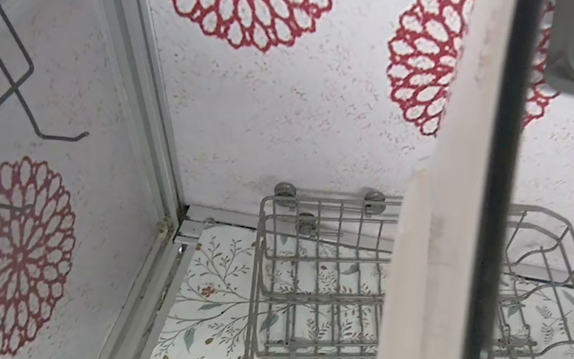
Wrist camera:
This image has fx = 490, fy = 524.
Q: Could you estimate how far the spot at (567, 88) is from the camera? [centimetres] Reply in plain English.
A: That's 42.2 centimetres.
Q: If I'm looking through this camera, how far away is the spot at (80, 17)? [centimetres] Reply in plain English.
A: Close to 55.0 centimetres.
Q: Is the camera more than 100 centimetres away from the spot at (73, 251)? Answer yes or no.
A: no
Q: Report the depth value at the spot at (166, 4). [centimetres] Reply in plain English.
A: 60.0 centimetres or so.
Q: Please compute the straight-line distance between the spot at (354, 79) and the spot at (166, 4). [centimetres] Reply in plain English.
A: Looks like 21.3 centimetres.
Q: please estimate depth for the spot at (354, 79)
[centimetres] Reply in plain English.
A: 59.7 centimetres, roughly.
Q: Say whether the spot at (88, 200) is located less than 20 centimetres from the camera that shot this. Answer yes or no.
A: no
